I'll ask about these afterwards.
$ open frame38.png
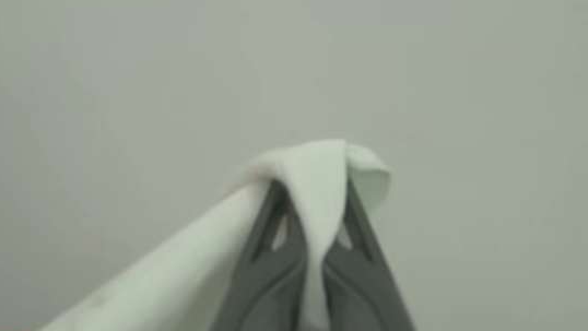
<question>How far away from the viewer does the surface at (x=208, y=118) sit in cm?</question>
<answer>41 centimeters</answer>
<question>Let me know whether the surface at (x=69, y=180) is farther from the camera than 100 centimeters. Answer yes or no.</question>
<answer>No</answer>
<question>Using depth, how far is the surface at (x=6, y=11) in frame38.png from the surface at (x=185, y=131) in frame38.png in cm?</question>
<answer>17 centimeters</answer>
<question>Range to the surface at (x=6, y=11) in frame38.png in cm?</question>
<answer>42 centimeters</answer>
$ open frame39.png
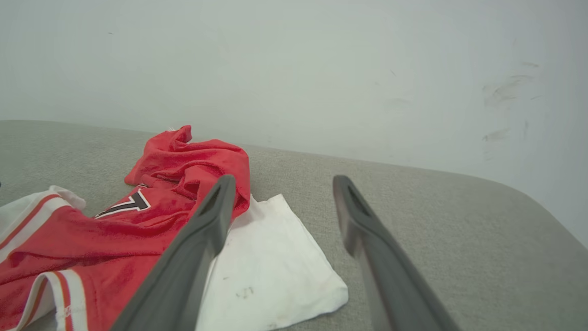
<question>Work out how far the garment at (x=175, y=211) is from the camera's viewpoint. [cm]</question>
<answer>22 centimeters</answer>
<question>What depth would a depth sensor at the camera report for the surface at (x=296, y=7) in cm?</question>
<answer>47 centimeters</answer>
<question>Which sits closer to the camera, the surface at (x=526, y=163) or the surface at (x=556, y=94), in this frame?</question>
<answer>The surface at (x=556, y=94)</answer>
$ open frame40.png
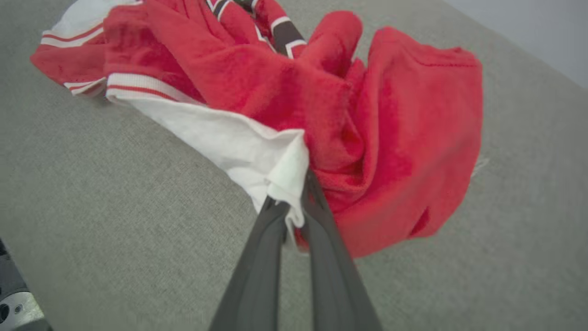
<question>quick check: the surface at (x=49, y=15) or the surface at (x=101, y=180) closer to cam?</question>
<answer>The surface at (x=101, y=180)</answer>
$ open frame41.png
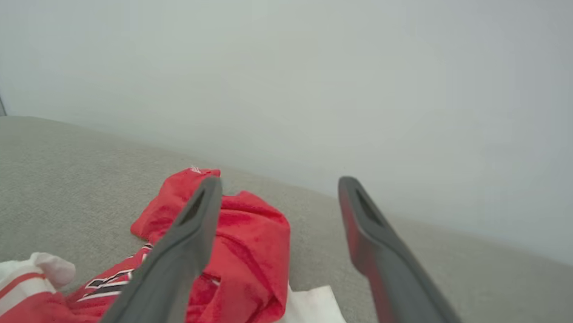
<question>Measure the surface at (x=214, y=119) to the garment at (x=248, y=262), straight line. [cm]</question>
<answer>44 centimeters</answer>
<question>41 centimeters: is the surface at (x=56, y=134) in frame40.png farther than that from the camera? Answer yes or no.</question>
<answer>No</answer>
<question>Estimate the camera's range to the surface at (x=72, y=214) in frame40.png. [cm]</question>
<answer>15 centimeters</answer>
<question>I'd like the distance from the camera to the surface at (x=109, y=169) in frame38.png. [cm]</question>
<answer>43 centimeters</answer>
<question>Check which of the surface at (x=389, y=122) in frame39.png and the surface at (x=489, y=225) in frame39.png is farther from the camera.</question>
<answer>The surface at (x=389, y=122) in frame39.png</answer>
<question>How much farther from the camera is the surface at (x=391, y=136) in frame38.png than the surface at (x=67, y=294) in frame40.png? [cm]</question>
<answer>25 centimeters</answer>
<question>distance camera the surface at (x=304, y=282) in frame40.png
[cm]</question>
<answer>14 centimeters</answer>
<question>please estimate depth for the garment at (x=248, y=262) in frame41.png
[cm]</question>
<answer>20 centimeters</answer>
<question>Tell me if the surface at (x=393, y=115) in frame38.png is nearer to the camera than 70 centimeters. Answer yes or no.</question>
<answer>Yes</answer>
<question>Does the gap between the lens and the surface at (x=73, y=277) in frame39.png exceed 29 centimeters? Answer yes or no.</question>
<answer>No</answer>
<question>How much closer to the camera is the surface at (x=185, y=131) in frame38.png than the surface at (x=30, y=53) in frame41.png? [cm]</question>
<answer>31 centimeters</answer>
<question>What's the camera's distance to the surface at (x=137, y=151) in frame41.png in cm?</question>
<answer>46 centimeters</answer>
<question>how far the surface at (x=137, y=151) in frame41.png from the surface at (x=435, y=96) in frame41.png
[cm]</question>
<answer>46 centimeters</answer>
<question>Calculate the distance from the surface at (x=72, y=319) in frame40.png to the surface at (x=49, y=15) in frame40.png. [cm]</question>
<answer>29 centimeters</answer>
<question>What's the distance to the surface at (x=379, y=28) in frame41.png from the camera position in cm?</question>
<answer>44 centimeters</answer>
